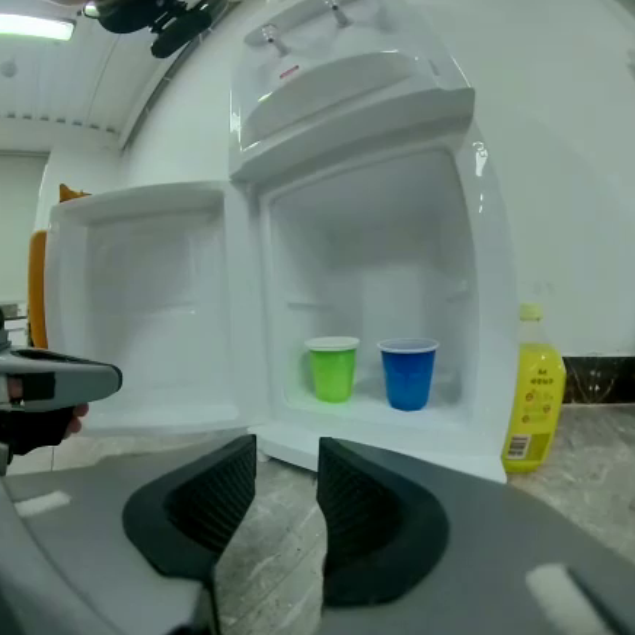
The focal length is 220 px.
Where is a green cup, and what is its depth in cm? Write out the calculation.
Pixel: (329, 354)
Opposite edges: (312, 369), (354, 369)
Apparent span = 354 - 312 = 42 px
Real span ~ 5.2 cm
Depth = focal length * real span / apparent span = 220 * 5.2 / 42 = 27.2 cm
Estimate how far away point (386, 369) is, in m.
0.234
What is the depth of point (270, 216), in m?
0.269
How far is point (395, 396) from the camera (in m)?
0.228
